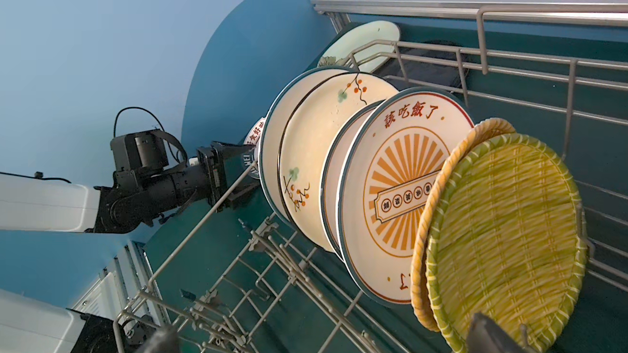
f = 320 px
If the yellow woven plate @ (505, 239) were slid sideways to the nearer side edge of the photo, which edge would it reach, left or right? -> Right
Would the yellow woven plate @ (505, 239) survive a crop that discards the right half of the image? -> No
